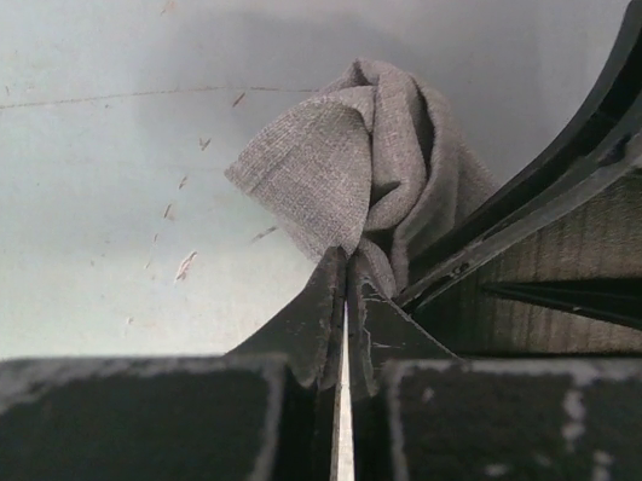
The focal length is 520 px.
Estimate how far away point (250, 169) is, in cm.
14.9
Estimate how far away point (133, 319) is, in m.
0.182
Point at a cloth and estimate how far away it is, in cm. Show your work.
Location: (364, 172)
Edges: (298, 244), (442, 96)
Size in the image = √((442 − 298)² + (244 − 96)²) = 206 px
True size ≈ 6.4 cm
Depth = focal length × true size / size in the image = 520 × 6.4 / 206 = 16.2 cm
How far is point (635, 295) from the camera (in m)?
0.127
